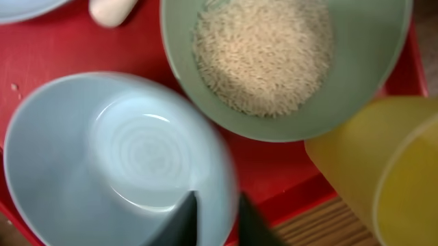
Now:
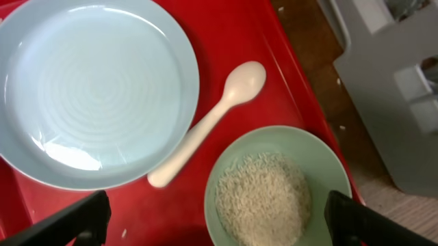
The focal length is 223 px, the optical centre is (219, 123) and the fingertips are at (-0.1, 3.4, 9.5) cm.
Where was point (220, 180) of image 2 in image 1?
[198, 19]
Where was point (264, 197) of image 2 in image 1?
[264, 40]
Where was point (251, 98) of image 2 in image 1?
out of view
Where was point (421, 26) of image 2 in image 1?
out of view
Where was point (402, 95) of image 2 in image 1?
out of view
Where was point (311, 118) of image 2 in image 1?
out of view
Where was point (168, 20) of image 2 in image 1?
out of view
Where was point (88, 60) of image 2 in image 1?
out of view
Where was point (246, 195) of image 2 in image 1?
[237, 38]
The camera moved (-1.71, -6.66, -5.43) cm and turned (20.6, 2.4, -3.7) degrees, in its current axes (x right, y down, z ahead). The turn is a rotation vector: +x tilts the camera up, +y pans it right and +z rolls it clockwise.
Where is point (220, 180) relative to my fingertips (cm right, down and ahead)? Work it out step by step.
Match in image 1: (198, 19)
Lens distortion: small
Without the rotation = (198, 19) rotated by (-20.6, -2.4, 3.7) degrees = (195, 104)
Shift in y = 104 - 180 = -76 px
Pixels from centre = 104 - 123 = -19 px
Depth = (focal length × move down - pixels from centre × move ahead) / shift = (223 × (-6.66) - (-19) × (-5.43)) / (-76) = (-1485.18 - 103.17) / (-76) = -1588.35 / (-76) = 20.9 cm
Right of the camera = (x - centre x) × depth / focal length = (220 - 219) × 20.9 / 223 = 0.1 cm
Down from the camera = (y - centre y) × depth / focal length = (180 - 123) × 20.9 / 223 = 5.3 cm
From the fingertips = (right, down, depth) - fingertips = (0.1, 5.3, 20.9) - (-0.1, 3.4, 9.5) = (0.2, 1.9, 11.4) cm
Between the fingers? no
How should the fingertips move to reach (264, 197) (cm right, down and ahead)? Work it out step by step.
Match in image 1: (264, 40)
Lens distortion: small
Without the rotation = (264, 40) rotated by (-20.6, -2.4, 3.7) degrees = (254, 126)
Shift in y = 126 - 197 = -71 px
Pixels from centre = 126 - 123 = 3 px
Depth = (focal length × move down - pixels from centre × move ahead) / shift = (223 × (-6.66) - 3 × (-5.43)) / (-71) = (-1485.18 - (-16.29)) / (-71) = -1468.89 / (-71) = 20.7 cm
Right of the camera = (x - centre x) × depth / focal length = (264 - 219) × 20.7 / 223 = 4.2 cm
Down from the camera = (y - centre y) × depth / focal length = (197 - 123) × 20.7 / 223 = 6.9 cm
From the fingertips = (right, down, depth) - fingertips = (4.2, 6.9, 20.7) - (-0.1, 3.4, 9.5) = (4.3, 3.5, 11.2) cm
Between the fingers? no
